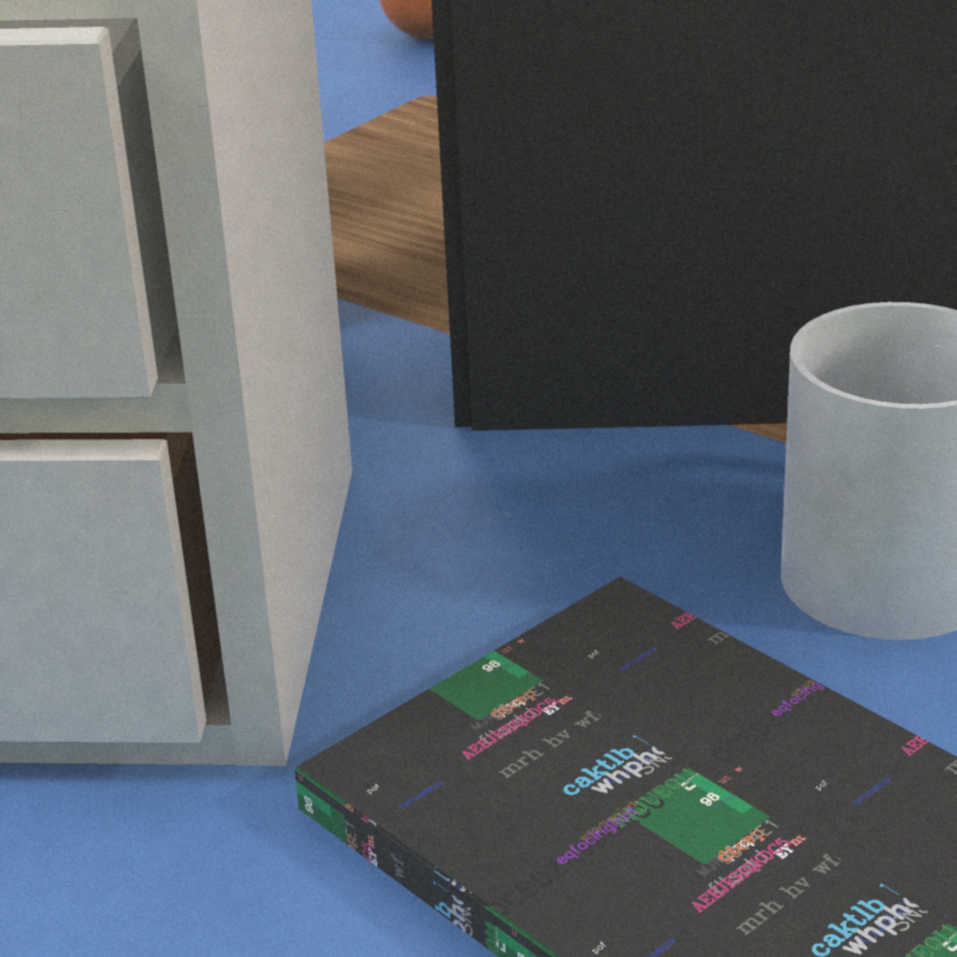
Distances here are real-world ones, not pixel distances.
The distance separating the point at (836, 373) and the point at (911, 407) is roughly 8 cm.
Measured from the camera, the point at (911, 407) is 70 cm away.
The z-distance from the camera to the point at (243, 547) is 65 cm.
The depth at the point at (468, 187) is 83 cm.
